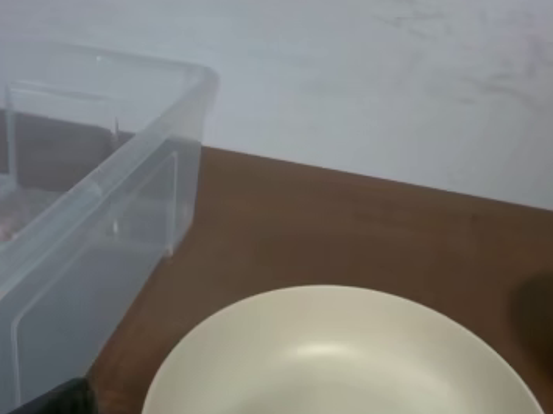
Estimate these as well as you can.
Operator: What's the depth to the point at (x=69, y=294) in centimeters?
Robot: Looking through the camera, the point at (x=69, y=294) is about 26.3 centimeters away.
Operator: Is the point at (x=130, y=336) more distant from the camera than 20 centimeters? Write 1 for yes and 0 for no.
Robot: 1
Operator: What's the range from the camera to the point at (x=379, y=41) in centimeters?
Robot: The distance from the camera to the point at (x=379, y=41) is 55.5 centimeters.
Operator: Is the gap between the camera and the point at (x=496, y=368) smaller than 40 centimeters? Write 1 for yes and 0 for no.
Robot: 1
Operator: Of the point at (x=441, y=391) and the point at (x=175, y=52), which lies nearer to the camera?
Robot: Comparing the point at (x=441, y=391) with the point at (x=175, y=52), the nearer to the camera is the point at (x=441, y=391).
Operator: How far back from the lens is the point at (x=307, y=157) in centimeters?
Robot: From the lens, the point at (x=307, y=157) is about 63.1 centimeters away.
